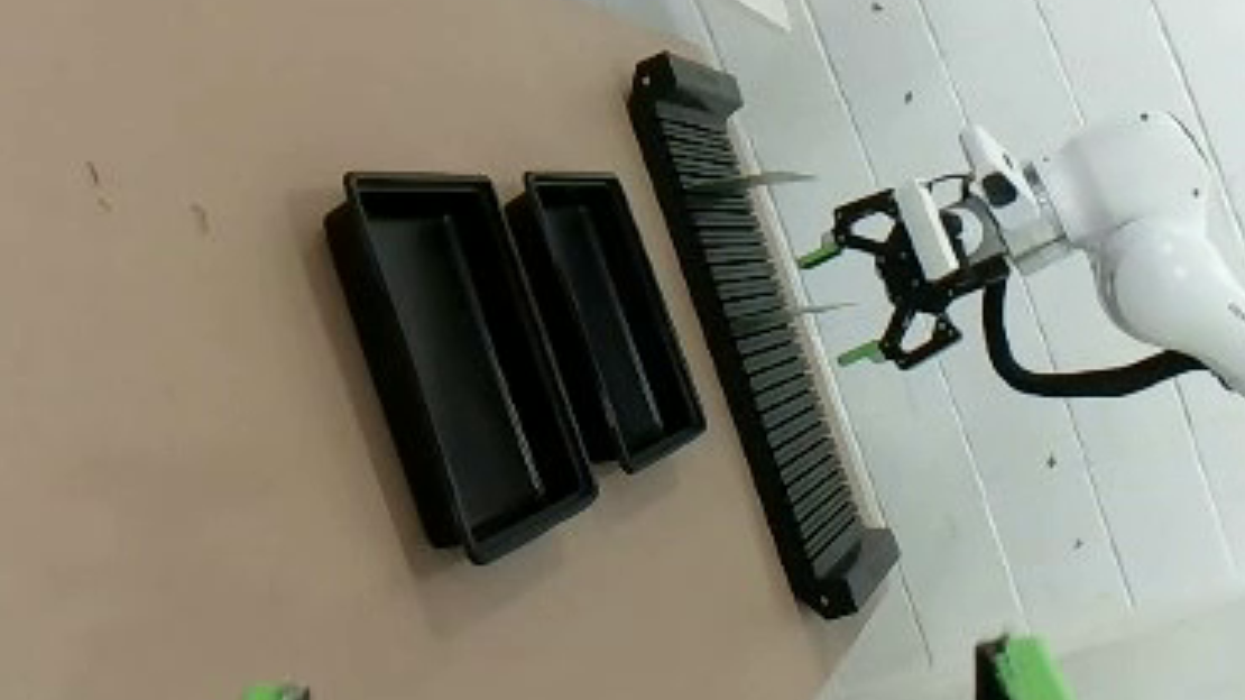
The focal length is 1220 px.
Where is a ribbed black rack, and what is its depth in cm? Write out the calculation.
Position in the image: (681, 102)
Endpoints: (667, 56), (857, 607)
Apparent size = √((857 - 667)² + (607 - 56)²) = 583 px
Real size ≈ 47.7 cm
Distance from the camera = focal length × real size / apparent size = 1220 × 47.7 / 583 = 99.8 cm
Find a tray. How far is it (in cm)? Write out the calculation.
Position in the image: (459, 361)
Endpoints: (396, 177), (523, 543)
Apparent size = √((523 - 396)² + (543 - 177)²) = 387 px
Real size ≈ 19.0 cm
Distance from the camera = focal length × real size / apparent size = 1220 × 19.0 / 387 = 59.9 cm
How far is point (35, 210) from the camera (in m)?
0.40
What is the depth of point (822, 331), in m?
2.19
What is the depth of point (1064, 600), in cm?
205.8
